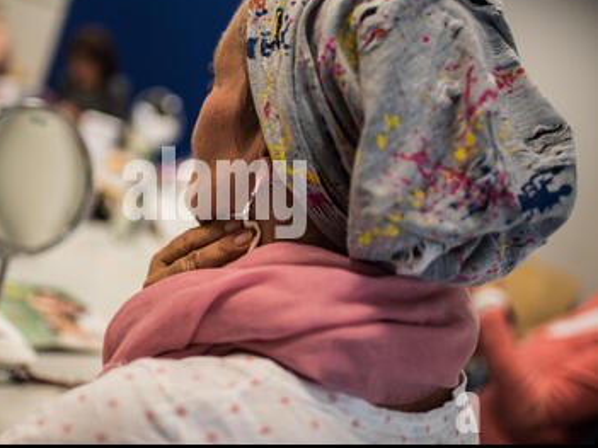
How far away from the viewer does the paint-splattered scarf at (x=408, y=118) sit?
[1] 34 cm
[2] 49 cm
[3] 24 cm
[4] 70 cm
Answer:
4
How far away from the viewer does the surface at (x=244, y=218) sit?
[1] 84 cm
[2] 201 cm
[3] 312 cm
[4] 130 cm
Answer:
1
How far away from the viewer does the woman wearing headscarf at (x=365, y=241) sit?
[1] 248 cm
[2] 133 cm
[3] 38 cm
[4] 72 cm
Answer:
4
